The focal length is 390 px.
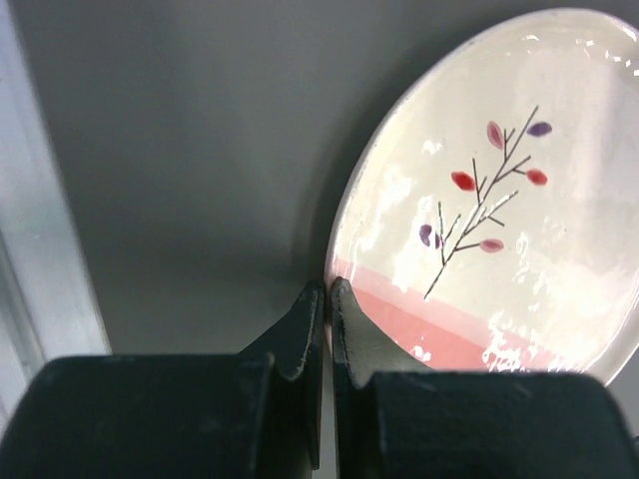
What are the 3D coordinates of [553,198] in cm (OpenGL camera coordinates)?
(10.9, 2.0, -18.3)

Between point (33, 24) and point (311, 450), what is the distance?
12.5cm

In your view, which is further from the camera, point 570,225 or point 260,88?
point 570,225

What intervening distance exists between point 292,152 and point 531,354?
0.172 metres

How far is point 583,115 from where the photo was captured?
175 mm

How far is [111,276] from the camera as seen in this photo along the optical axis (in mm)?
126

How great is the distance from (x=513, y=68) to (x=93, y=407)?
0.577 ft

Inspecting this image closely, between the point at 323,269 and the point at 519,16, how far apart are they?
0.126 meters

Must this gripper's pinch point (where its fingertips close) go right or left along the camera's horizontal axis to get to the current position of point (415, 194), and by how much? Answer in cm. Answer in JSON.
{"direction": "right", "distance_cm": 3.5}

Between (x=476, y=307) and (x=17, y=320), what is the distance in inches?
7.14

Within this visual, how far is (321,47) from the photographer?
5.13 inches

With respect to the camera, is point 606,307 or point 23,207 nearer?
point 23,207

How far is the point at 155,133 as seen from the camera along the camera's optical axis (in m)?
0.120

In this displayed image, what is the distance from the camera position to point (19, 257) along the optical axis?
11.7cm

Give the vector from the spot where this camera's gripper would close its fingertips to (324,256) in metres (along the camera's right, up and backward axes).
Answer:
(-0.001, 0.013, -0.003)

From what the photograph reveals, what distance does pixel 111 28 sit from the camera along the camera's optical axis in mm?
109

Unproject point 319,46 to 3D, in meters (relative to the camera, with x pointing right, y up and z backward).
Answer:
(-0.002, 0.065, -0.130)

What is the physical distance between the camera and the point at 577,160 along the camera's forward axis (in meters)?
0.182

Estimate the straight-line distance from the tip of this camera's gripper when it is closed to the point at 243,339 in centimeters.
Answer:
3.7

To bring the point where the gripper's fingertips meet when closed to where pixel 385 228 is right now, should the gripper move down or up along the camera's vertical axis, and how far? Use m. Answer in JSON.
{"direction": "up", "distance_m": 0.024}

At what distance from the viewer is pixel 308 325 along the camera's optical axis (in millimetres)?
98

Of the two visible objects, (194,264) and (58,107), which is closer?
(58,107)

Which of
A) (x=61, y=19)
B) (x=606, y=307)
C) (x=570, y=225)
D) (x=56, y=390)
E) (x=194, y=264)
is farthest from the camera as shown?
(x=606, y=307)

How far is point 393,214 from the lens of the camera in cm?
15.5

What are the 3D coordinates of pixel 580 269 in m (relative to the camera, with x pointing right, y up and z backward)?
(0.137, -0.016, -0.206)

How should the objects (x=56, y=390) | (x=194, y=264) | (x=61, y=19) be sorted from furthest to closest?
(x=194, y=264) → (x=61, y=19) → (x=56, y=390)

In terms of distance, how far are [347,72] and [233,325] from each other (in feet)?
0.331
